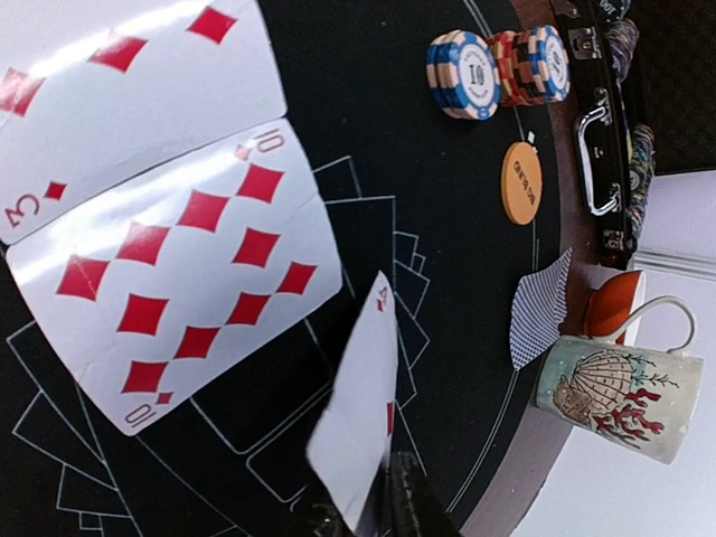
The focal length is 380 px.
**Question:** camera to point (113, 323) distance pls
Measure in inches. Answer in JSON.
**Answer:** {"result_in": 3.1}

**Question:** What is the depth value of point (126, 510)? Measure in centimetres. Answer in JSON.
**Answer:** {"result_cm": 8.5}

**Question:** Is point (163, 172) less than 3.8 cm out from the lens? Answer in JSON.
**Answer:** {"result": false}

